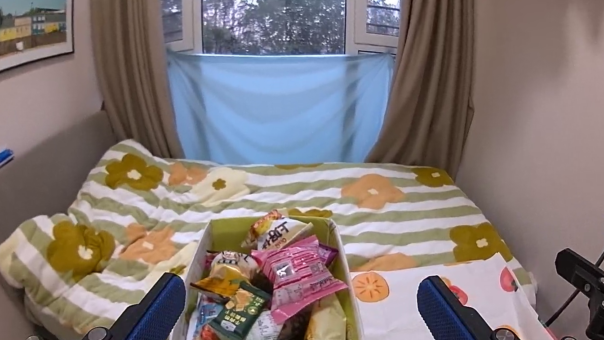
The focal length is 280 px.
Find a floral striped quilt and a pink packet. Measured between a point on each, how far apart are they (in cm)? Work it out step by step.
Floral striped quilt: at (136, 220), depth ≈ 95.0 cm
Pink packet: at (301, 279), depth ≈ 37.2 cm
Gap across the image ≈ 65.1 cm
Depth gap = 95.0 − 37.2 = 57.8 cm
Distance = √(gap across the image² + depth gap²) = √(65.1² + 57.8²) = 87.1 cm
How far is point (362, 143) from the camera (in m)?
1.70
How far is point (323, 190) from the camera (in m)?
1.24
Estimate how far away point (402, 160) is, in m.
1.58
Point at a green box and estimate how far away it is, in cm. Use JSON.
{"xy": [224, 234], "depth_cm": 53.5}
